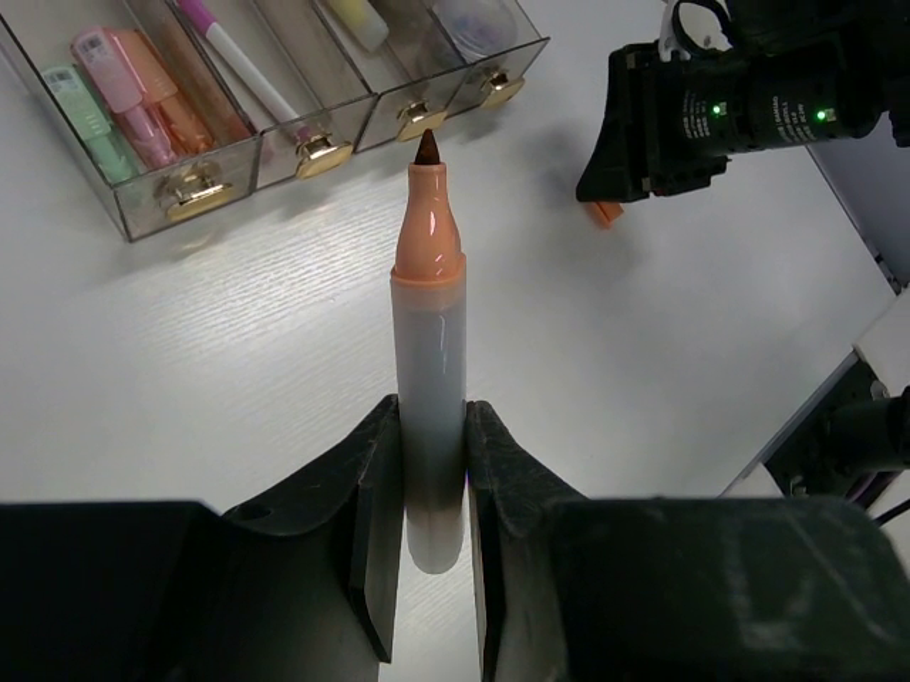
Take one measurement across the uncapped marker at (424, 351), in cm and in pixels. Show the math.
Real size ≈ 1.5 cm
Endpoints: (395, 351), (465, 351)
Size in the image = 465 - 395 = 70 px
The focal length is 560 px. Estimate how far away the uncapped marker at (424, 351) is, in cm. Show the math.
Depth = focal length * real size / size in the image = 560 * 1.5 / 70 = 12.0 cm
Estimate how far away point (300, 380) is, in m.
0.34
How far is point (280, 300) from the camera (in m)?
0.34
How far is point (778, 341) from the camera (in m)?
0.53
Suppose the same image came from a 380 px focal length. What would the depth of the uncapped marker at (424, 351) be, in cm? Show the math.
Depth = focal length * real size / size in the image = 380 * 1.5 / 70 = 8.1 cm
